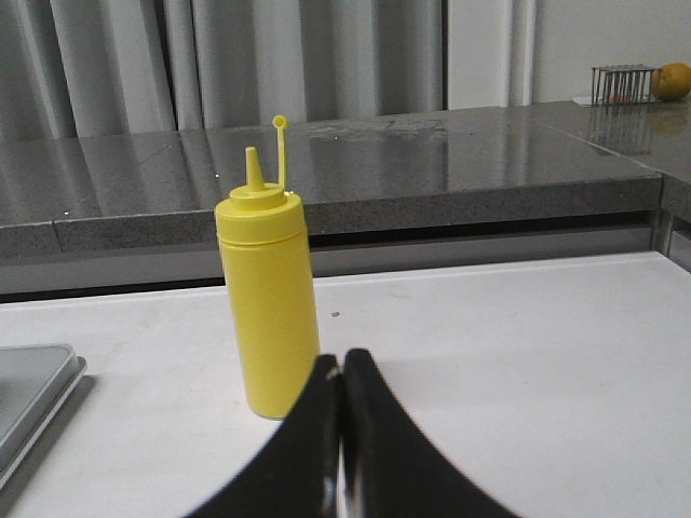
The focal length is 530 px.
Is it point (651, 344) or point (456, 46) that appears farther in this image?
point (456, 46)

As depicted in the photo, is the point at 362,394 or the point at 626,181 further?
the point at 626,181

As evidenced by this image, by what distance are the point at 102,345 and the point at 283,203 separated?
0.28 m

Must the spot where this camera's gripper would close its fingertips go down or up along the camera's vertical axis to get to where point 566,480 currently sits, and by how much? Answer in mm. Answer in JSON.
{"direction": "down", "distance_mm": 112}

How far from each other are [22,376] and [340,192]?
0.36 meters

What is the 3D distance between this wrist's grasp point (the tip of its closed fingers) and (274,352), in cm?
26.5

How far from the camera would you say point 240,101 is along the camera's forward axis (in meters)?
1.15

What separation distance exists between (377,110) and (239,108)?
0.30m

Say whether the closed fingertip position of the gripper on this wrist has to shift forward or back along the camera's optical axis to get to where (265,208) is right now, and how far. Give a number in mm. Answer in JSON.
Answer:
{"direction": "forward", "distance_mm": 237}

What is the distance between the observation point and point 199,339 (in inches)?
20.44

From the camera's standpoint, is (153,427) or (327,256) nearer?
(153,427)

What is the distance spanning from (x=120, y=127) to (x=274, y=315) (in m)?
0.97

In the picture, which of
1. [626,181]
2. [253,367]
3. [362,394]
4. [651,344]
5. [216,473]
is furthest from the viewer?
[626,181]

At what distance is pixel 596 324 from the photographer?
49.0 cm

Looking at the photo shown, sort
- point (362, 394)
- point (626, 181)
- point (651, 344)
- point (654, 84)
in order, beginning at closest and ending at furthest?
point (362, 394) → point (651, 344) → point (626, 181) → point (654, 84)

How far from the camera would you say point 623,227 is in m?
0.62

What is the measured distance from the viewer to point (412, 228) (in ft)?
2.10

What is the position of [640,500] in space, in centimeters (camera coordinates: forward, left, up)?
(31.3, -17.5, -14.8)

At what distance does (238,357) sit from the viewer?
1.594ft

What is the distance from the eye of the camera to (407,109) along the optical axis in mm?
1152

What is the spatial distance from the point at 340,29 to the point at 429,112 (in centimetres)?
25.3

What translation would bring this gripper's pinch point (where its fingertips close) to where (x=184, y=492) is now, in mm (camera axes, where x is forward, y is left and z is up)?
(229, 105, -127)

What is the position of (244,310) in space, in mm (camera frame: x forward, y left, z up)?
(367, 67, -44)

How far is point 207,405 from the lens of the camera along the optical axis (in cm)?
42.4

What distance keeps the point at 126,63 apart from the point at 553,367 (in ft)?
3.31

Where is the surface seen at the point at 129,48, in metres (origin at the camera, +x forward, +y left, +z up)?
(1.075, 0.427, 0.398)

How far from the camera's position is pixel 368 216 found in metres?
0.59
